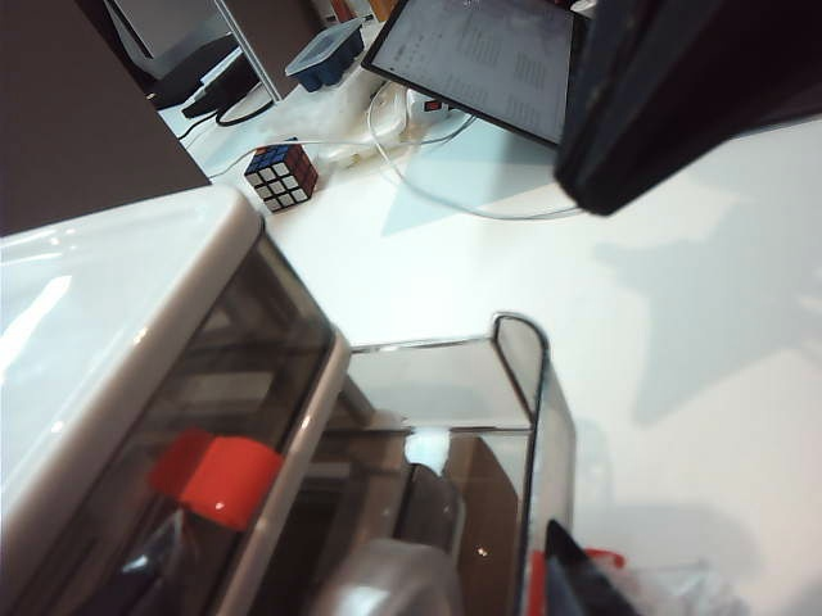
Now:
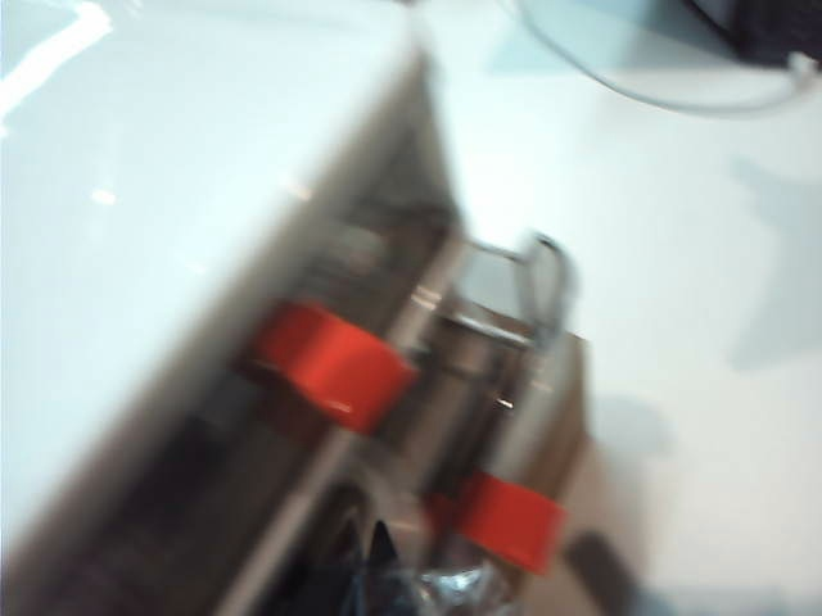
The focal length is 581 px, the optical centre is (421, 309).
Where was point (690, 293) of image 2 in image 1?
[594, 364]
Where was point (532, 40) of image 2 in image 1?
[415, 197]
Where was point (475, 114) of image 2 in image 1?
[381, 268]
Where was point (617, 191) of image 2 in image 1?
[512, 297]
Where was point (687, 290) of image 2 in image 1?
[592, 363]
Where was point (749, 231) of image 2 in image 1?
[628, 298]
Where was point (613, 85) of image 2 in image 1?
[488, 213]
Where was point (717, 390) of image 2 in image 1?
[641, 444]
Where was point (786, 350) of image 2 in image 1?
[690, 390]
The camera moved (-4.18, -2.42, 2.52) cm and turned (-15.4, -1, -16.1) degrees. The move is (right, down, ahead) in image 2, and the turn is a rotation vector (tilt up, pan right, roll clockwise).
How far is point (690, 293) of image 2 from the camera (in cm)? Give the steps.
In image 1: (594, 364)
Lens distortion: small
With the camera's turn undone = (594, 364) rotated by (15.4, 1, 16.1) degrees = (605, 257)
Parallax in x = 605 - 690 = -85 px
Pixels from centre = 605 - 421 = 184 px
Depth = (focal length × move right - pixels from centre × move ahead) / parallax = (581 × (-4.18) - 184 × 2.52) / (-85) = (-2428.58 - 463.68) / (-85) = -2892.26 / (-85) = 34.0 cm
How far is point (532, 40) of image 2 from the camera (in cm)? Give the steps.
In image 1: (415, 197)
Lens distortion: small
With the camera's turn undone = (415, 197) rotated by (15.4, 1, 16.1) degrees = (483, 28)
Parallax in x = 483 - 532 = -49 px
Pixels from centre = 483 - 421 = 62 px
Depth = (focal length × move right - pixels from centre × move ahead) / parallax = (581 × (-4.18) - 62 × 2.52) / (-49) = (-2428.58 - 156.24) / (-49) = -2584.82 / (-49) = 52.8 cm
